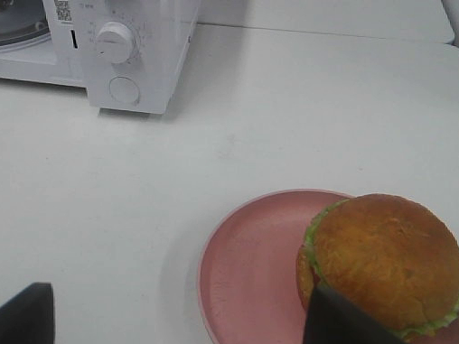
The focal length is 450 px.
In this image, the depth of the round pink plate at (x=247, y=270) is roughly 0.392 m.
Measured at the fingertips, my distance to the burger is 0.204 m.
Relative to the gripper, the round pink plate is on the right.
